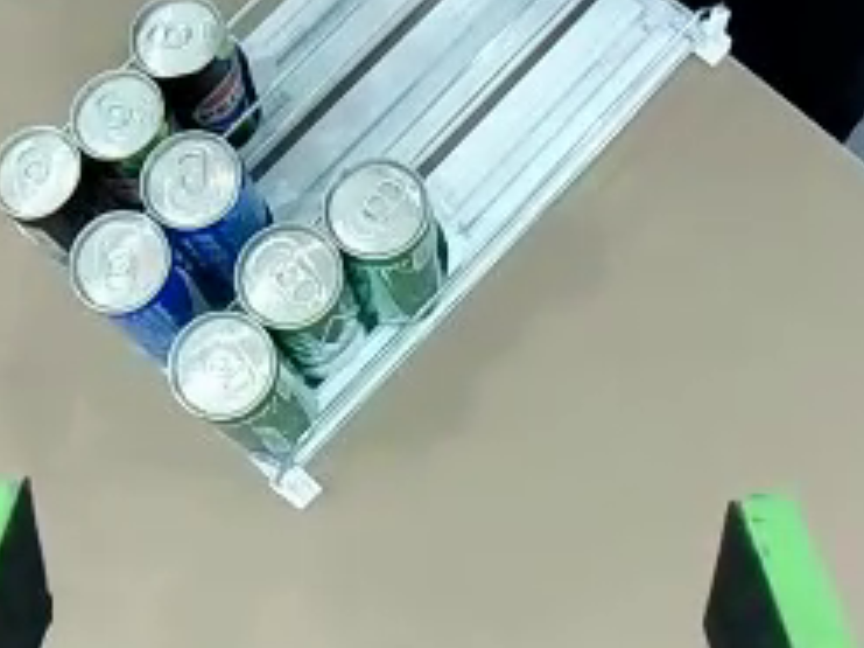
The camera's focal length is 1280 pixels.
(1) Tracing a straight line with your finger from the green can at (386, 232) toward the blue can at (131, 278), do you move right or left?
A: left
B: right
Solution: A
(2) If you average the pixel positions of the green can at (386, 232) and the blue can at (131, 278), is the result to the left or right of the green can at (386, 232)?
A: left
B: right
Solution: A
